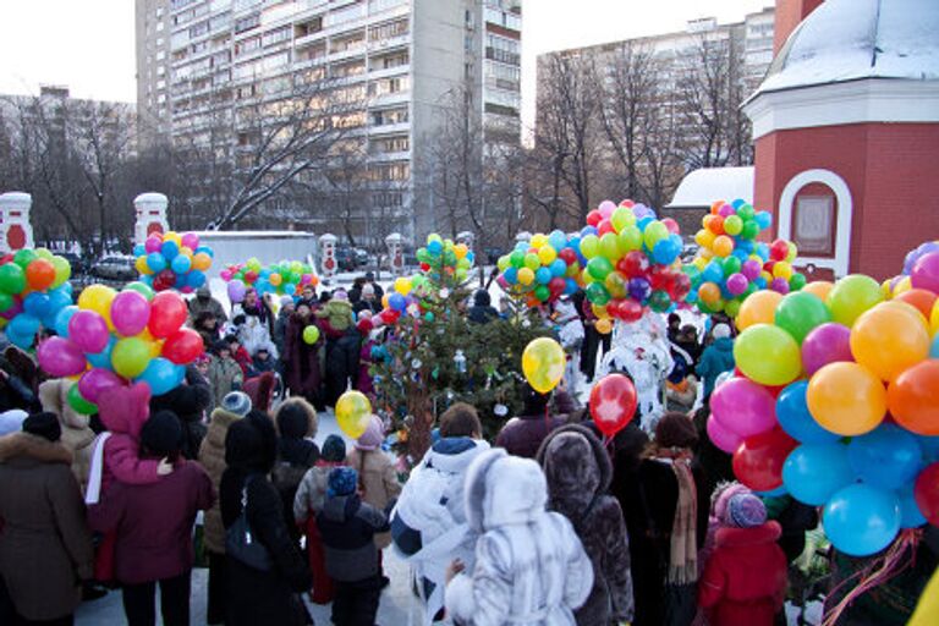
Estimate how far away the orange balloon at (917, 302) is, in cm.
299.4
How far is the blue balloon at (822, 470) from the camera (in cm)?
291.6
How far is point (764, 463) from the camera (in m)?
3.213
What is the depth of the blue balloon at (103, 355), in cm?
489.8
